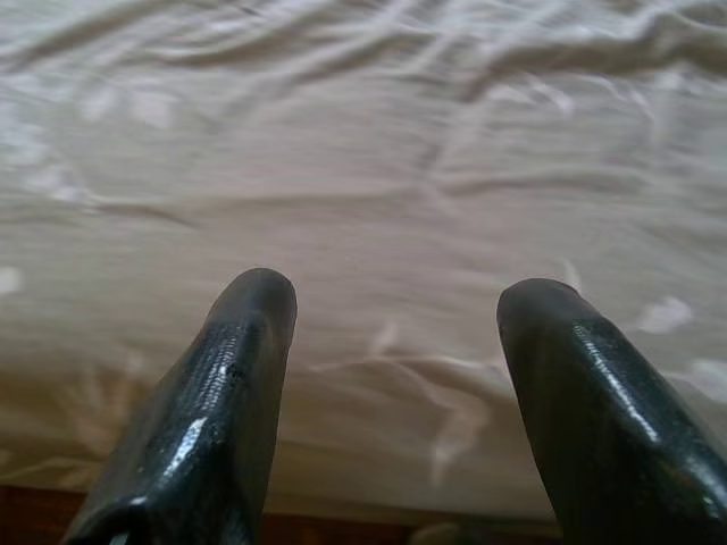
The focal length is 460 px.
Camera distance of the spot at [102, 120]? [cm] Roughly is fine. Number only.
=> 33
Could you estimate how far the spot at [150, 98] is from the camera? [cm] Roughly is fine. Number only.
=> 34
Depth to the spot at [422, 250], please. [cm] Roughly is fine. Number only.
=> 28
Give an estimate of the distance between the spot at [49, 191] and the spot at [312, 172]. [cm] Roughly is fine. Number only.
=> 18
